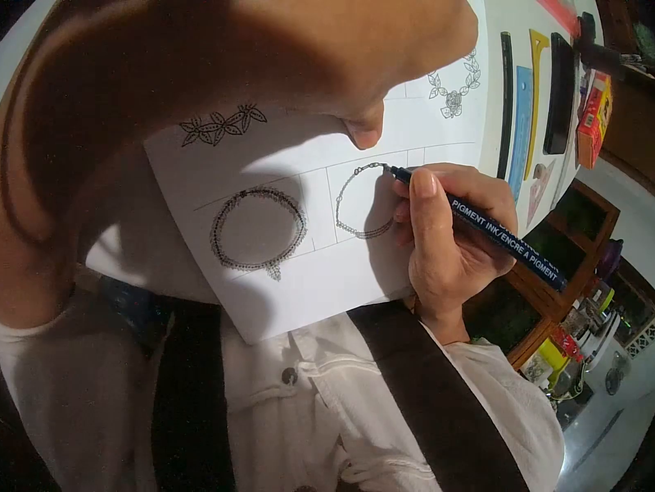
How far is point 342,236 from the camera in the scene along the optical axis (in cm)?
17.2

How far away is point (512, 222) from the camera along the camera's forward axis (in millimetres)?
112

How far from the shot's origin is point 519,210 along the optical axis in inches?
9.87

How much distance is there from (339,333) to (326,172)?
0.150 meters

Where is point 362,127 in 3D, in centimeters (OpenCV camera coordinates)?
(1.8, -6.2, 12.2)

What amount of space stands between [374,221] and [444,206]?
0.058 m

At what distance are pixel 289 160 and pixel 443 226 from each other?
3.57 inches

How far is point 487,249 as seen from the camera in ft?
0.420

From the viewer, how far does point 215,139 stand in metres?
0.106

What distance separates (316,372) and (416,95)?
20.9 centimetres

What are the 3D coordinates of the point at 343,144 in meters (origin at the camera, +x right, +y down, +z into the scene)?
(0.009, -0.057, 0.134)

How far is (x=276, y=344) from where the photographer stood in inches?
8.20

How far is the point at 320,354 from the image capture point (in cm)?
20.0

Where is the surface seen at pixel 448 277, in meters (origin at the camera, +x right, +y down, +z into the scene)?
(0.076, 0.020, 0.145)

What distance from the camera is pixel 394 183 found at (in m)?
0.155

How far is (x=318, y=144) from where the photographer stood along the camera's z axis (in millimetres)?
129
